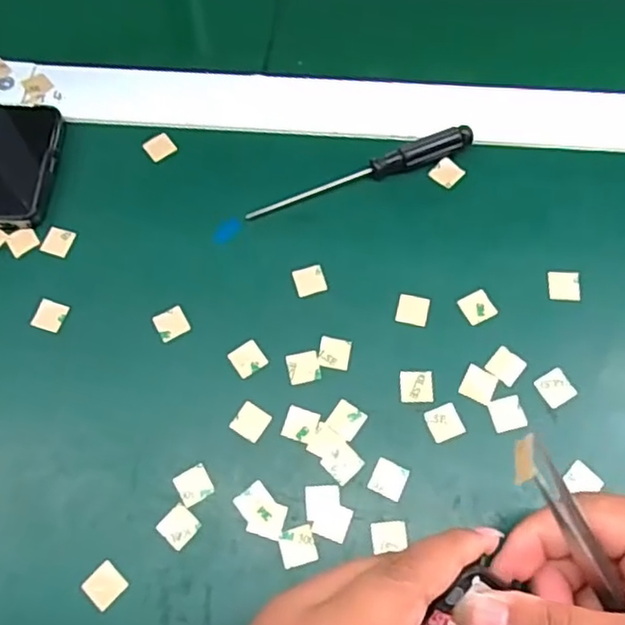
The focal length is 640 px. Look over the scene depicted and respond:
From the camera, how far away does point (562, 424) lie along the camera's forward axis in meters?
0.308

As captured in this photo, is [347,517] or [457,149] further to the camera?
[457,149]

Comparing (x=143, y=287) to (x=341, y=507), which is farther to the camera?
(x=143, y=287)

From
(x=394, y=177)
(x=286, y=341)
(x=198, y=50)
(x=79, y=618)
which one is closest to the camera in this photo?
(x=79, y=618)

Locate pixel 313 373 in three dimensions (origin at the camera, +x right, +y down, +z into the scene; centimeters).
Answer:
(0.1, 3.0, 32.2)

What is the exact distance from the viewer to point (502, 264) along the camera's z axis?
0.341 metres

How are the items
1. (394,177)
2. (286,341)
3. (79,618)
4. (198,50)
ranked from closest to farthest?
(79,618), (286,341), (394,177), (198,50)

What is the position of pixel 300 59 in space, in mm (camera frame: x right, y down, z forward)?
(-7, -159, 405)

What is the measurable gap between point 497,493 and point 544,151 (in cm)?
19.4

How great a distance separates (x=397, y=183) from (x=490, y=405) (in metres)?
0.133

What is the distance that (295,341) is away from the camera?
327mm

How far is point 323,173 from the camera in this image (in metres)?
0.363

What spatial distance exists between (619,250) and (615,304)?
0.109ft

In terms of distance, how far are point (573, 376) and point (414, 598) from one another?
5.89 inches

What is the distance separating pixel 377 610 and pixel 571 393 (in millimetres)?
155

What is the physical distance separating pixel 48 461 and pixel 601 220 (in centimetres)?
31.2

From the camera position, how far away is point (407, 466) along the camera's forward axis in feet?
0.993

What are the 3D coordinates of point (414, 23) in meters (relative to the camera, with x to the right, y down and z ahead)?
(0.061, -0.173, 0.385)

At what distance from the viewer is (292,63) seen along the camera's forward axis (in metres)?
0.405

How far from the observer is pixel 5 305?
0.341 metres

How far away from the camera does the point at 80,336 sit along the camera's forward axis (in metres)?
0.336

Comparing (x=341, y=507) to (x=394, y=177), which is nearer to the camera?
(x=341, y=507)

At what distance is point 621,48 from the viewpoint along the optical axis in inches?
15.78
